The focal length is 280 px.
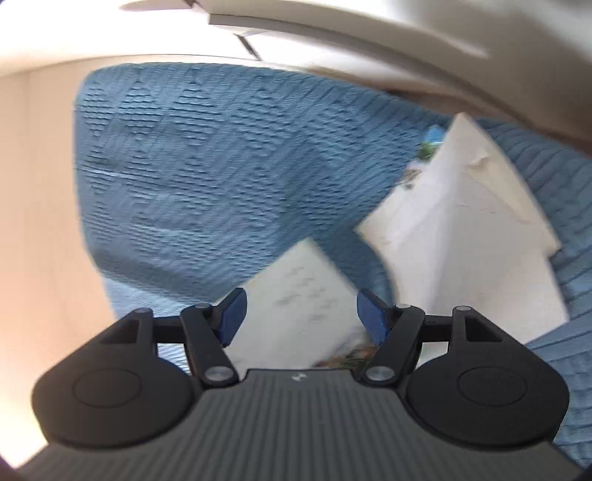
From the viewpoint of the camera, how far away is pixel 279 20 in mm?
304

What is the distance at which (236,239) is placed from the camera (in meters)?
0.345

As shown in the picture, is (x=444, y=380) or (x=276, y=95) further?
(x=276, y=95)

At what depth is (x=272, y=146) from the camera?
0.290 metres

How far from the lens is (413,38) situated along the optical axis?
0.258m

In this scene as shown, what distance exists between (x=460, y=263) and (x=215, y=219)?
282 millimetres

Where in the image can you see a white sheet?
(296,289)

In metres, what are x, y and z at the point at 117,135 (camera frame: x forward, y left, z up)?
(0.286, 0.243, 0.126)

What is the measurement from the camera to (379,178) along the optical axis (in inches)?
12.40

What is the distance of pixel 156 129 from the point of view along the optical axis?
0.283 meters

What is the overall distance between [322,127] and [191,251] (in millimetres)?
237

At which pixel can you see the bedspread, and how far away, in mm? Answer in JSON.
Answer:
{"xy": [207, 170], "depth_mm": 306}

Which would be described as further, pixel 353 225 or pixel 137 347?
pixel 353 225

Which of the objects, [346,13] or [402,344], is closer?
[402,344]

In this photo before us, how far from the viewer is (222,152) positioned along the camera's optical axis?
0.970 ft

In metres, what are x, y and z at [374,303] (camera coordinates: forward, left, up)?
(0.108, -0.030, -0.030)

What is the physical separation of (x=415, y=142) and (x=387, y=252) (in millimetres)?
151

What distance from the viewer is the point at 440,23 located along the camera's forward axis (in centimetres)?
19.2

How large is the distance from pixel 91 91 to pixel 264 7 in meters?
0.257
